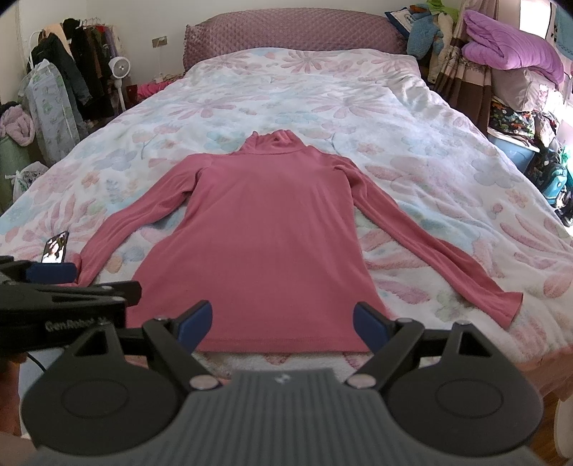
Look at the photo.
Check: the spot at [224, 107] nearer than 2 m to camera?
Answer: yes
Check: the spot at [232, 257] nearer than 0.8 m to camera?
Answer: yes
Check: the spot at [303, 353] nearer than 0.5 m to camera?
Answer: yes
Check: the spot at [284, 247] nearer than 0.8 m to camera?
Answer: yes
